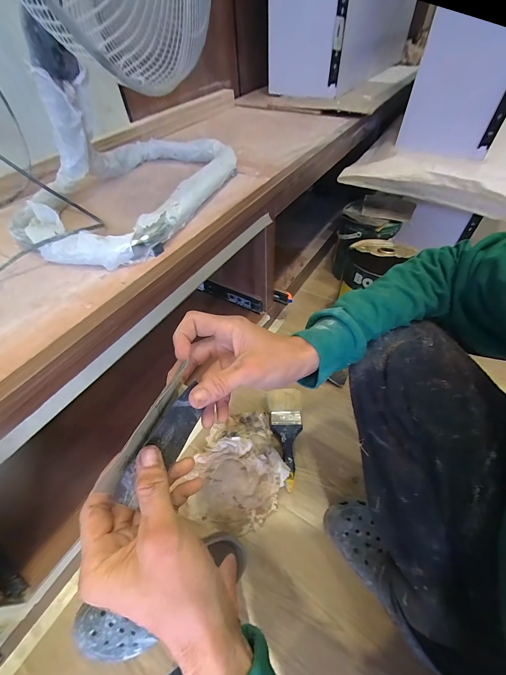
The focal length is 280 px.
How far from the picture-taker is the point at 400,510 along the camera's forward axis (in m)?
0.34

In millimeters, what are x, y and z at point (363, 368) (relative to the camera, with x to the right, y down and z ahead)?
(142, 43, 350)

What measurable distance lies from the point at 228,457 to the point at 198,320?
0.40 meters

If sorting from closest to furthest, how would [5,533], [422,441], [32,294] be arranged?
[422,441] → [32,294] → [5,533]

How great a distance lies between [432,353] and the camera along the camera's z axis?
0.31 metres

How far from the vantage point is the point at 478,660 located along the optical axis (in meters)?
0.29

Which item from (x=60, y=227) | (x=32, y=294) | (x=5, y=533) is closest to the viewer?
(x=32, y=294)

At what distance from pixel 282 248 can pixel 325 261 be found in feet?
0.58

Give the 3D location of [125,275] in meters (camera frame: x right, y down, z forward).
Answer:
(-0.161, -0.075, 0.359)

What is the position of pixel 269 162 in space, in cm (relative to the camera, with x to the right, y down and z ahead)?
(3.5, -35.1, 59.5)

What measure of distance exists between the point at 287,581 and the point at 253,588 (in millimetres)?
59

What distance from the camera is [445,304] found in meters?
0.32

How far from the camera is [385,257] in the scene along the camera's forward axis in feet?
2.08

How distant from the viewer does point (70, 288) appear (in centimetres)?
34.7

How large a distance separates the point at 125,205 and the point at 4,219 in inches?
7.11

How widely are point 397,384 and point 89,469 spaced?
0.58 m

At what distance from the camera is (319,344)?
27.4 cm

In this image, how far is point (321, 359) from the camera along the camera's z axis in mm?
279

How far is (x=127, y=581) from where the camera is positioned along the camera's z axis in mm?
159

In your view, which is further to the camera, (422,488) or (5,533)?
(5,533)

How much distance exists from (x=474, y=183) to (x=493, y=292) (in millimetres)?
598

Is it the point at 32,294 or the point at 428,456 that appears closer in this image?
the point at 428,456
